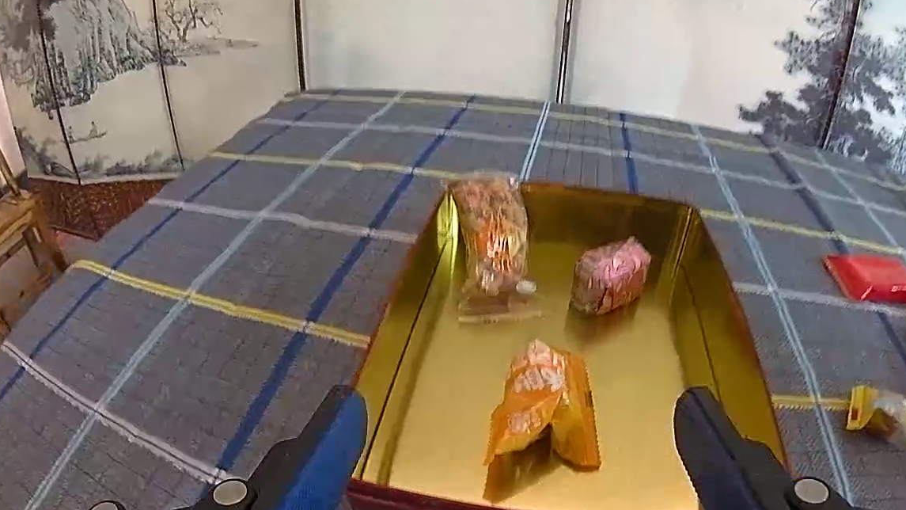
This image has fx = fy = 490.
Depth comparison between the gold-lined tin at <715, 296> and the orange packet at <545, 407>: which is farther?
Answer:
That's the gold-lined tin.
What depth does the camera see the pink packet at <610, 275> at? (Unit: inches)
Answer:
The pink packet at <610, 275> sits about 11.4 in away.
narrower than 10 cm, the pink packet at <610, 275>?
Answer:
yes
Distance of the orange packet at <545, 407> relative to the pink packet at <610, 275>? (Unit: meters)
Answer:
Roughly 0.111 m in a straight line.
